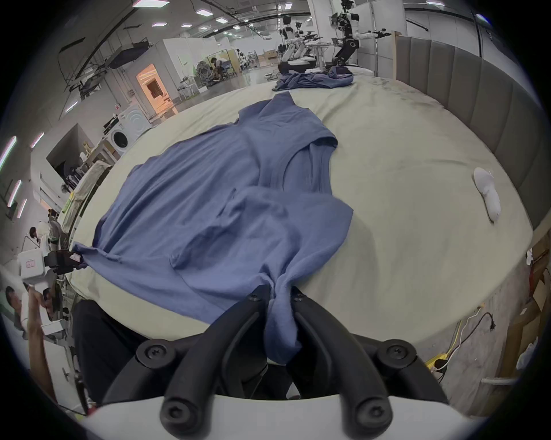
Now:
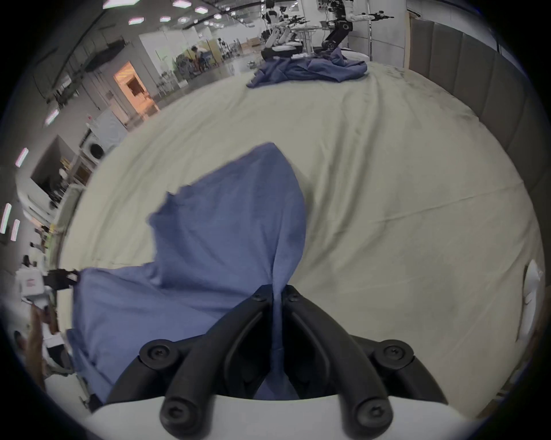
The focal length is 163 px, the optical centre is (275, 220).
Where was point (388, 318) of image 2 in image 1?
[337, 155]
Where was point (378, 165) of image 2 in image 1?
[337, 117]
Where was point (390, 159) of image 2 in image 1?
[345, 115]
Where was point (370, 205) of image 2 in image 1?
[329, 126]
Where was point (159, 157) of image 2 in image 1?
[212, 121]
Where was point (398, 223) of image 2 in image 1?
[343, 131]
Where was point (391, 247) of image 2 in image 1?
[338, 136]
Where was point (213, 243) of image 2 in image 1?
[257, 135]
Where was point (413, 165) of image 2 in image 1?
[358, 117]
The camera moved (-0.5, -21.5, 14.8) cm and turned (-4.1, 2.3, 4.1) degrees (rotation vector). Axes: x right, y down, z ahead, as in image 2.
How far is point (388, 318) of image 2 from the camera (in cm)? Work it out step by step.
Same point in image 1: (337, 155)
Lens distortion: too large to triangulate
Estimated depth ≈ 9.6 cm
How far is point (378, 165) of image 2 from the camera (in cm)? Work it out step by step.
Same point in image 1: (337, 117)
Lens distortion: too large to triangulate
Estimated depth ≈ 16.1 cm
